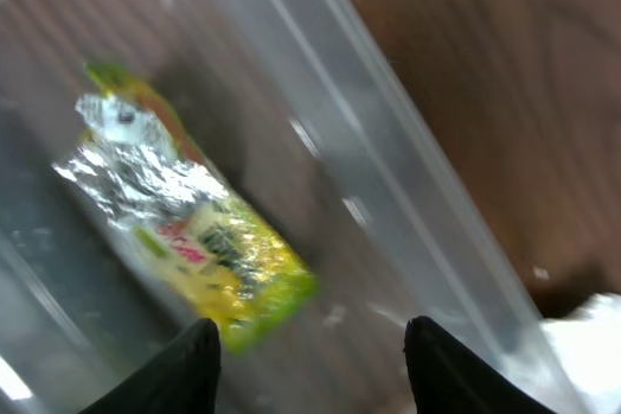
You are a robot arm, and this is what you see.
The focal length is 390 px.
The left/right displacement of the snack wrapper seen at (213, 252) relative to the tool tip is 4.5 cm to the left.
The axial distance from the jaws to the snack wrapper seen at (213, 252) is 7.8 cm.
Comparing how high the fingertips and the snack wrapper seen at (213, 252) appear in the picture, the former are lower.
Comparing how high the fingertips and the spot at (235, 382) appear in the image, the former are higher.
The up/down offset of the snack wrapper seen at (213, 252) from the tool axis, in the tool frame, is 2.7 cm down.
